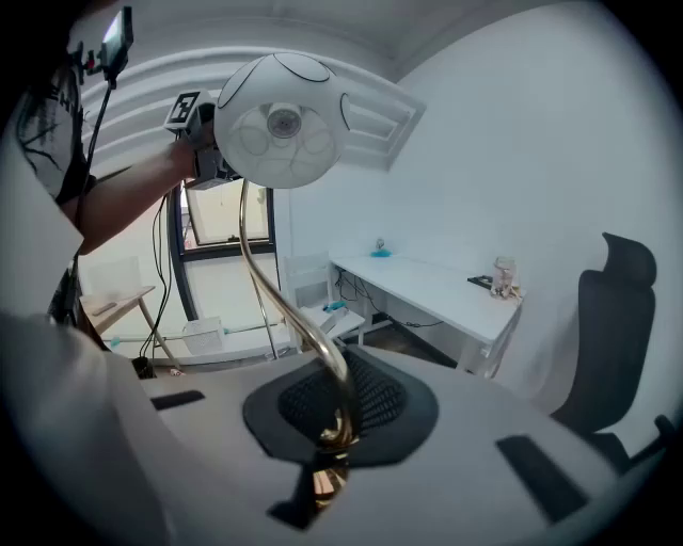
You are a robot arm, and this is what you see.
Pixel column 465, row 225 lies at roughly 3 feet from the camera.
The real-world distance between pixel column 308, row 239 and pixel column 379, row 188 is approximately 3 feet.
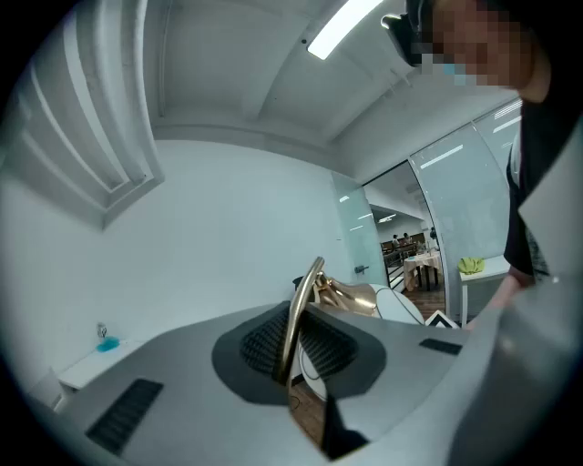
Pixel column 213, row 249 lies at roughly 3 feet from the camera.
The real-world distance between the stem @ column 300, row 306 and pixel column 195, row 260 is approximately 3 feet.
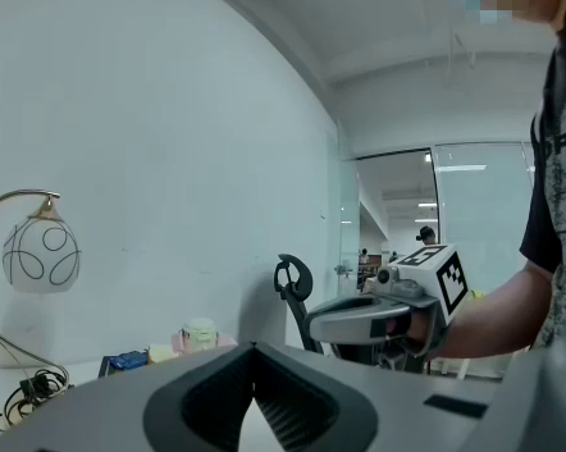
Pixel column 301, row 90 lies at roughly 4 feet from the camera.
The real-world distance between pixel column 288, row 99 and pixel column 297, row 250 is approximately 3 feet.
